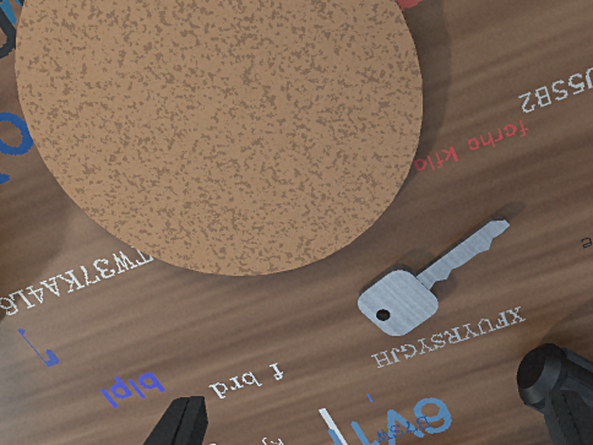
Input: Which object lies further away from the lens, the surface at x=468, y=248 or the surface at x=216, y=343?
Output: surface at x=216, y=343
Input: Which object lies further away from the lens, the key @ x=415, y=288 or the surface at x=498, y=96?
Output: key @ x=415, y=288
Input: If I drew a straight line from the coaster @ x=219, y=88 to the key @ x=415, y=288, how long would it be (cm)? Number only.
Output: 7.2
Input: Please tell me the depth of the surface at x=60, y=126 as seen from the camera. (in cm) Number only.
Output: 16.6
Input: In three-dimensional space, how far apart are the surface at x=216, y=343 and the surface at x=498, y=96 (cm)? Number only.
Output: 10.5
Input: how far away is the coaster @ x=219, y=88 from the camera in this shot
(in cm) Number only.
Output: 15.7
